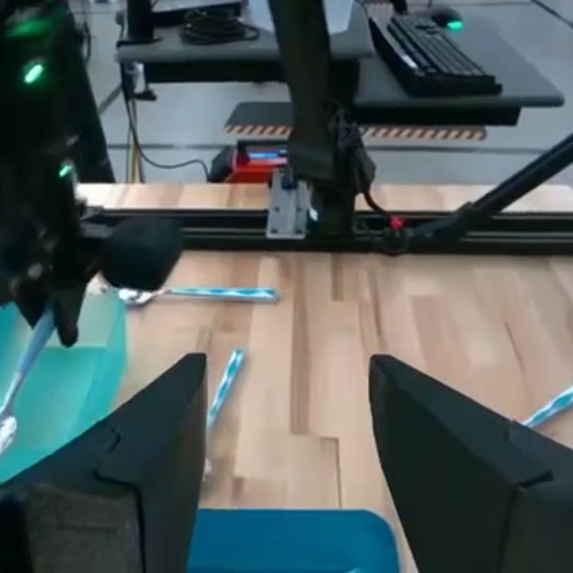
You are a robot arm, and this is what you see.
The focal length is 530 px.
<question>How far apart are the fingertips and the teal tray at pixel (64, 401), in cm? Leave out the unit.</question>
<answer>44.6</answer>
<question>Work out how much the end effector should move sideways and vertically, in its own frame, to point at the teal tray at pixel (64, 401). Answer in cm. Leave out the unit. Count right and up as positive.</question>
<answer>-18.1, -22.4</answer>
